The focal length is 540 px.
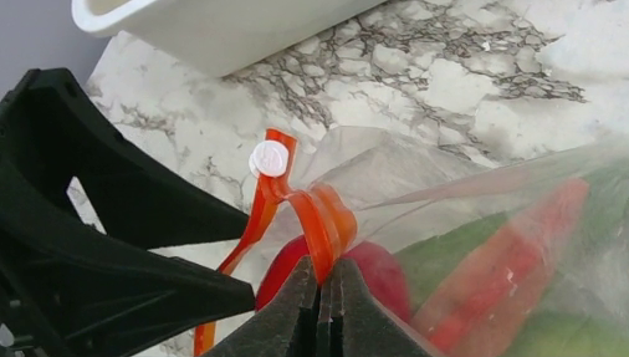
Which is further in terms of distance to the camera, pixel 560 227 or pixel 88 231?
pixel 560 227

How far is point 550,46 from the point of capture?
398mm

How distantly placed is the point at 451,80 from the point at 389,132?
0.213 feet

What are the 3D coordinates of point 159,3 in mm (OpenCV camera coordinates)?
(-114, -130, 415)

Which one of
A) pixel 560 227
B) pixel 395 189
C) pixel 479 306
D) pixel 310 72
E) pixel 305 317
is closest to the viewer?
pixel 305 317

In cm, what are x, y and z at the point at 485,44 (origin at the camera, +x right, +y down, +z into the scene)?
(13.7, -10.7, 42.6)

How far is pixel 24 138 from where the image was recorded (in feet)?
0.751

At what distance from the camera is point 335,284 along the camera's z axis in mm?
120

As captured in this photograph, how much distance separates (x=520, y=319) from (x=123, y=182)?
0.225m

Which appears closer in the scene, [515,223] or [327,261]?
[327,261]

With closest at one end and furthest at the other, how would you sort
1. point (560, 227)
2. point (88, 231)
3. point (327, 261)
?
point (327, 261)
point (88, 231)
point (560, 227)

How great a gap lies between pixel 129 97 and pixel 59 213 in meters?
0.452

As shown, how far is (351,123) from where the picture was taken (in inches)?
18.38

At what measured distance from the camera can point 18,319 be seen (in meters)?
0.213

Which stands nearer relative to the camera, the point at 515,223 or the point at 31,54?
the point at 515,223

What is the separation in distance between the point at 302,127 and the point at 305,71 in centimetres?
5.8

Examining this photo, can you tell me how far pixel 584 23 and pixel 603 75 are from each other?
46 millimetres

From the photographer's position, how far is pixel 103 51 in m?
0.722

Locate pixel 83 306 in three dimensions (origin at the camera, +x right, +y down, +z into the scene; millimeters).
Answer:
(-92, 52, 221)

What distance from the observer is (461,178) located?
385mm

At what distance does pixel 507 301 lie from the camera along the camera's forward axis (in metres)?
0.294

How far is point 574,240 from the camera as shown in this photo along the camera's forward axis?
31.8cm
